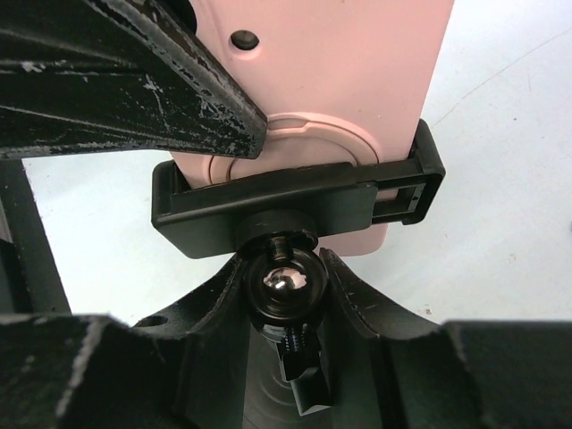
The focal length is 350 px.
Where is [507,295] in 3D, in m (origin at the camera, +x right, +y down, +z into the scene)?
(0.172, 0.062, 0.274)

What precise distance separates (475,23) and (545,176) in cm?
20.6

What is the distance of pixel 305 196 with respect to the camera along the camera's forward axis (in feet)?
0.37

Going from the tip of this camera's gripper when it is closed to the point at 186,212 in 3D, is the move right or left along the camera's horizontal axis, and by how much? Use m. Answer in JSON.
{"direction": "left", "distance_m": 0.033}

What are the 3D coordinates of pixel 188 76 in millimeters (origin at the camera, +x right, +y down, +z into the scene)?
(-23, -32, 78)

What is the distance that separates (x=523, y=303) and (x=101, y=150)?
1.001ft

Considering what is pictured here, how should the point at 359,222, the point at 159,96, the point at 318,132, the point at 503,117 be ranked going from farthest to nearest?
the point at 503,117, the point at 359,222, the point at 318,132, the point at 159,96

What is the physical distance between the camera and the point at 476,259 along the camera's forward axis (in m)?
0.29

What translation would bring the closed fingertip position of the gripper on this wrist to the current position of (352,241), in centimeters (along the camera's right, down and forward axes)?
(3.1, -0.5, 1.6)

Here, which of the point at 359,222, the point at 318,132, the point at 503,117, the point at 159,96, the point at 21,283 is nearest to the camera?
the point at 159,96

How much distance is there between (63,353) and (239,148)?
74 millimetres

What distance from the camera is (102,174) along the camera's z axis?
1.137ft

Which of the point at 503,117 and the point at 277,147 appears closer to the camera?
the point at 277,147

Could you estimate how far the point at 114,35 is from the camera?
69mm

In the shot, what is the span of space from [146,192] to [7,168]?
0.16 meters

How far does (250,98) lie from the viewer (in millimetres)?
95

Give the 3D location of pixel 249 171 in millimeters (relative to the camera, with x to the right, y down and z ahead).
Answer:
(-14, -16, 121)

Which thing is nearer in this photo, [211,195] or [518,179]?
[211,195]

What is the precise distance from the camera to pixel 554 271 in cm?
27.9

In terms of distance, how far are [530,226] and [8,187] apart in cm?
49.5

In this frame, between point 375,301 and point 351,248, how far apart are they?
79 millimetres

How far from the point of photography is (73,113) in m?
0.09

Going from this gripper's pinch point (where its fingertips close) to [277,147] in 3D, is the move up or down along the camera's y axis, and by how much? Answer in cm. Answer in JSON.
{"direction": "up", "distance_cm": 3.9}

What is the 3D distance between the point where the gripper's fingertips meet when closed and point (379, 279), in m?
0.16

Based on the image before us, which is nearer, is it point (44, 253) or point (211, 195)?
point (211, 195)

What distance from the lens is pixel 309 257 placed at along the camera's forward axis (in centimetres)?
11.7

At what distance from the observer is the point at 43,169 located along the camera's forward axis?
35.4 cm
